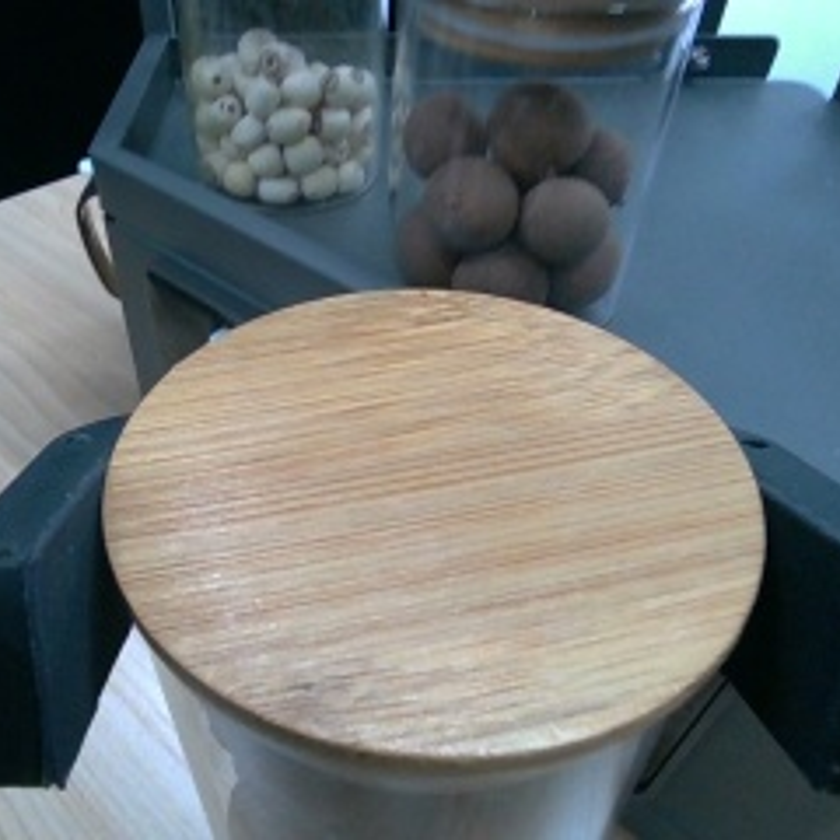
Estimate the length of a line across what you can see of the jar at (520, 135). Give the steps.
True span ≈ 5.3 cm
Edge pixels: (393, 110), (651, 162)
Apparent span = √((651 - 393)² + (162 - 110)²) = 263 px
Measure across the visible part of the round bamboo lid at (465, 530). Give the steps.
True span ≈ 5.0 cm
Edge pixels: (106, 530), (761, 530)
Apparent span = 761 - 106 = 655 px
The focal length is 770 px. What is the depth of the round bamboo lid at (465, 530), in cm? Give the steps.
Distance = focal length × true span / apparent span = 770 × 5.0 / 655 = 5.9 cm
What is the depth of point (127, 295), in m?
0.234
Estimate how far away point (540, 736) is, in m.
0.046
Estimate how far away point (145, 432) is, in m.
0.068
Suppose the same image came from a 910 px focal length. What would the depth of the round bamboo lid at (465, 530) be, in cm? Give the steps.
Distance = focal length × true span / apparent span = 910 × 5.0 / 655 = 6.9 cm
